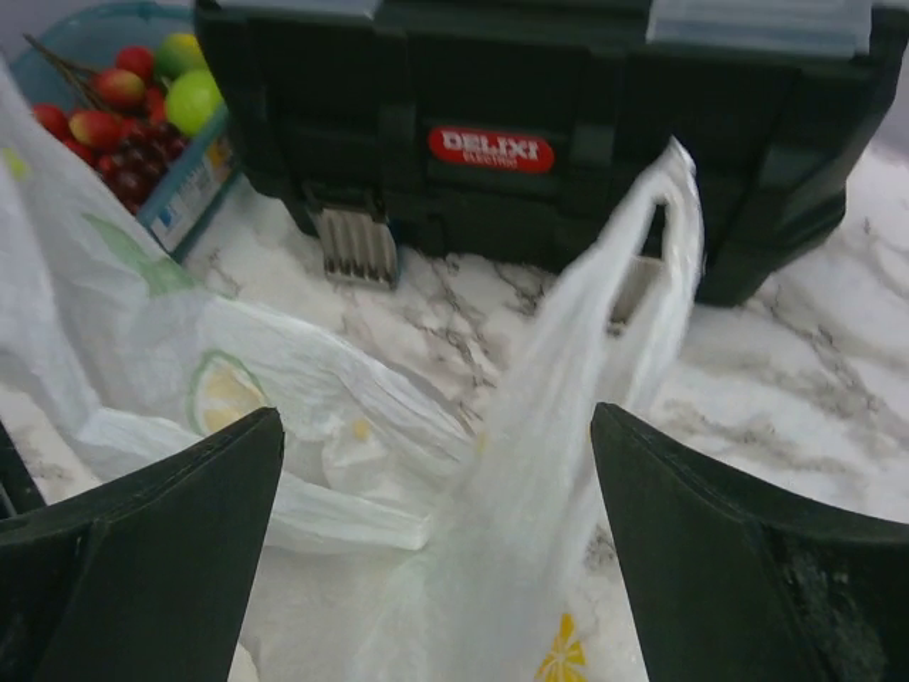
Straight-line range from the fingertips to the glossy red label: 24.0 centimeters.
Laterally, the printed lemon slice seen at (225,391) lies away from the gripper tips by 10.9 centimeters left.
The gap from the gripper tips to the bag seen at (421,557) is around 13.7 centimeters.
